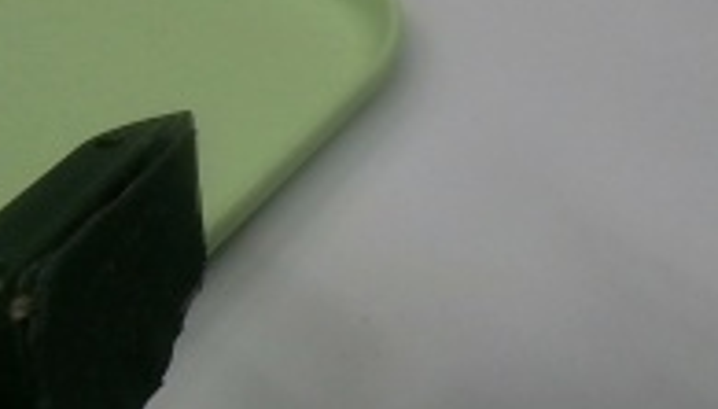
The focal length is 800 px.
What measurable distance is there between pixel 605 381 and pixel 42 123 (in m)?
0.142

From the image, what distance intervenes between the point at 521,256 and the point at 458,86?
5.4cm

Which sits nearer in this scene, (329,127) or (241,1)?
(329,127)

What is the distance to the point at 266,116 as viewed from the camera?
0.199 m

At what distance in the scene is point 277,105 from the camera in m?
0.201

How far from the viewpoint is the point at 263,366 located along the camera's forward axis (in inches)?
6.38

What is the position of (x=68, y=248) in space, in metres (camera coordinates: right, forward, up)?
(-0.024, 0.069, -0.003)

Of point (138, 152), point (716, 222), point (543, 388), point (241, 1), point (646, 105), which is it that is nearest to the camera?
point (138, 152)

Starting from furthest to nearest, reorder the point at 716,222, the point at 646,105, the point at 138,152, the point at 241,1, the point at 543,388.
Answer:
the point at 241,1 → the point at 646,105 → the point at 716,222 → the point at 543,388 → the point at 138,152

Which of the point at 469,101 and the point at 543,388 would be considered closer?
the point at 543,388

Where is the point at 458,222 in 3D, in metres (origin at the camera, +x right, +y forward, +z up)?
(0.023, 0.181, -0.004)

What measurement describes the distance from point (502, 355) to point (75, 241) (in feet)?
0.357

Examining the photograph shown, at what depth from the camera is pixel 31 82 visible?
0.681 feet

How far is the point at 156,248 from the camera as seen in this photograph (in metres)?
0.083

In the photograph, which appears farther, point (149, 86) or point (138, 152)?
point (149, 86)

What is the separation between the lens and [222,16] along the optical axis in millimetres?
222

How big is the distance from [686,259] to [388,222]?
0.067 metres

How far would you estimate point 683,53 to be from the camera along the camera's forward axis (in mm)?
214

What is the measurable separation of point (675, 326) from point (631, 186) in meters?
0.037

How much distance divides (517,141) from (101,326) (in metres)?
0.139

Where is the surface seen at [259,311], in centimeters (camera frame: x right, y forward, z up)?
(-2.0, 17.0, -2.1)

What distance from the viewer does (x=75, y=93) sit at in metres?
0.205

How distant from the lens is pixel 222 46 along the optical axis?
0.215 m
